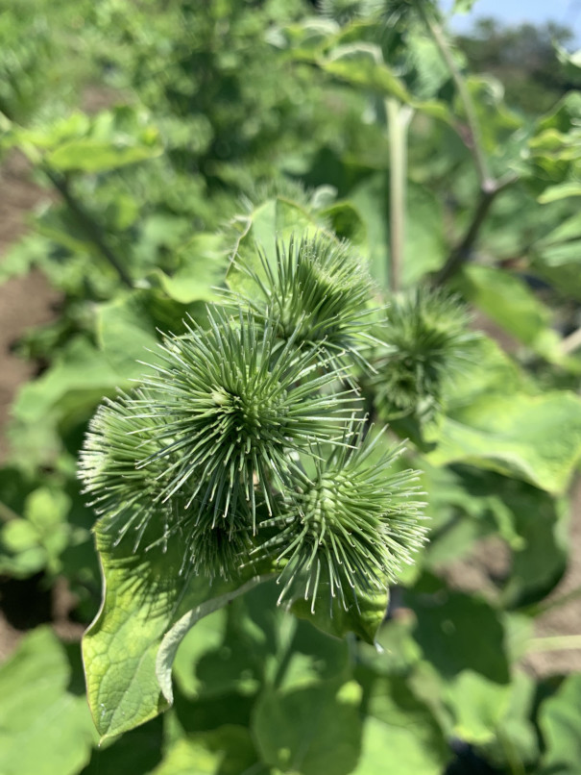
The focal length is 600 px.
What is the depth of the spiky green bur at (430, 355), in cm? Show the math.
Edge pixels: (423, 288), (423, 422)
Physical size ≈ 3.9 cm
Apparent size = 422 - 288 = 134 px
Depth = focal length * physical size / apparent size = 600 * 3.9 / 134 = 17.5 cm
